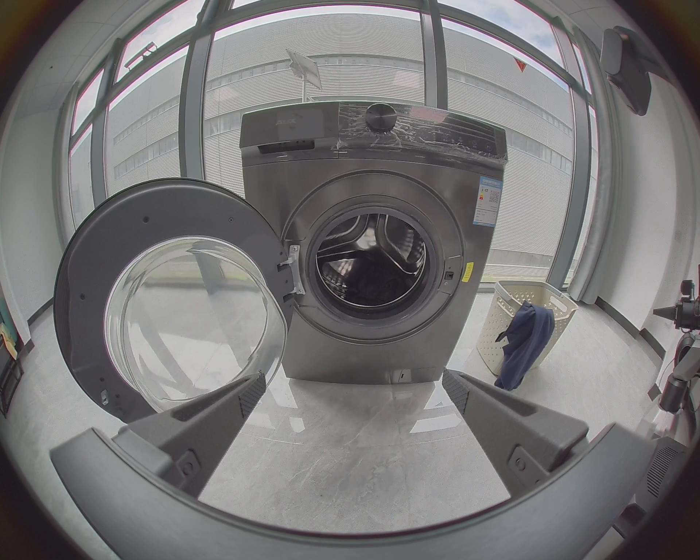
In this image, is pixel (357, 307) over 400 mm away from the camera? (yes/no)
Yes
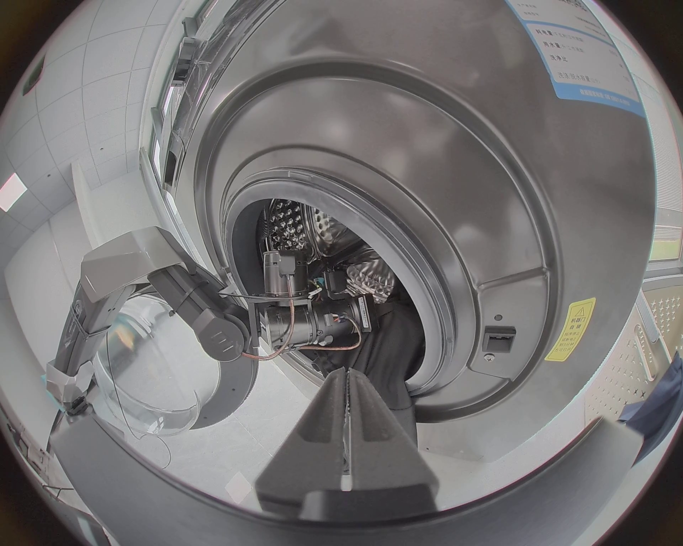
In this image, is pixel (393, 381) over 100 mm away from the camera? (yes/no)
Yes
